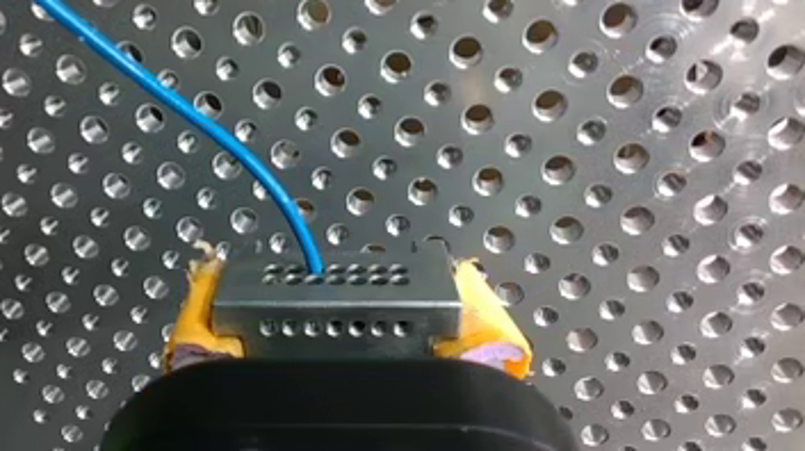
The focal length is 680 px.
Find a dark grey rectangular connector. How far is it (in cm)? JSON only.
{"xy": [370, 308], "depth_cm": 11.9}
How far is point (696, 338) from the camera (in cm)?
21.9
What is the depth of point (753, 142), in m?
0.192
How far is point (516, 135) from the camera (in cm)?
20.5
